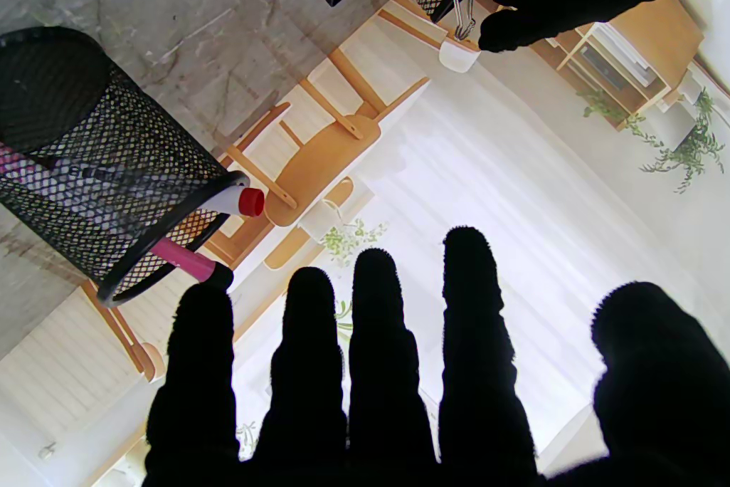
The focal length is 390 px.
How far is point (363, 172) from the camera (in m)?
0.476
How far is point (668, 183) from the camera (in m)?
0.515
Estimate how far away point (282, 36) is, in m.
0.347
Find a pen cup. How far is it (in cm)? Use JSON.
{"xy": [80, 159], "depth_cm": 17.4}
